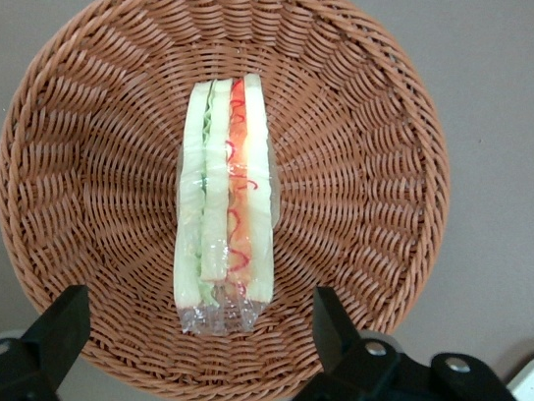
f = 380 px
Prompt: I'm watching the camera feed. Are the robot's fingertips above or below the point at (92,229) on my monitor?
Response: below

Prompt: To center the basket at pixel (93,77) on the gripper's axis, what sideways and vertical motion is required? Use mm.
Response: left: 82 millimeters; up: 99 millimeters

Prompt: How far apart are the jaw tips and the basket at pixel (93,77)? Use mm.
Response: around 172 millimeters

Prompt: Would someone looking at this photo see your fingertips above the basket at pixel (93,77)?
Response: no

